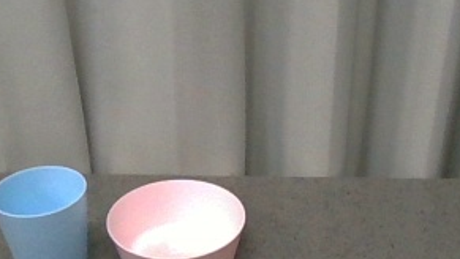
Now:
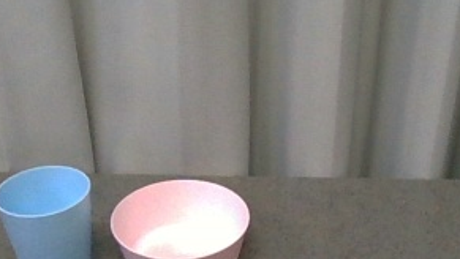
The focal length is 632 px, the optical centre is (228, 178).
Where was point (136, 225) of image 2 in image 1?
[132, 224]
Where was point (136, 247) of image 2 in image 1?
[132, 247]
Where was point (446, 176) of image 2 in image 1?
[442, 175]
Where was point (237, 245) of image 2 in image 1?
[233, 245]
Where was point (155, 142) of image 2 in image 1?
[151, 143]
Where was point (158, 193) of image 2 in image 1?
[155, 193]
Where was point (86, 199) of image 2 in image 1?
[82, 199]
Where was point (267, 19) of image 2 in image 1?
[263, 19]
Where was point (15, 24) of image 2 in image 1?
[10, 25]
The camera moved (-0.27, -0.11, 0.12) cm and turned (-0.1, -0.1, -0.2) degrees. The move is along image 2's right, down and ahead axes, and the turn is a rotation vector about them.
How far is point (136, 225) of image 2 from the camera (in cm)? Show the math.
Same point in image 1: (132, 224)
Lens distortion: small
Corrected for the turn = (132, 224) rotated by (0.1, 0.1, 0.2) degrees = (133, 223)
Shift in x = 133 − 136 = -3 px, too small to triangulate
Depth by eye ≈ 57.4 cm
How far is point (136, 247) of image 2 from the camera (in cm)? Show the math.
Same point in image 1: (132, 247)
Lens distortion: small
Corrected for the turn = (132, 247) rotated by (0.1, 0.1, 0.2) degrees = (133, 246)
Shift in x = 133 − 136 = -3 px, too small to triangulate
Depth by eye ≈ 56.7 cm
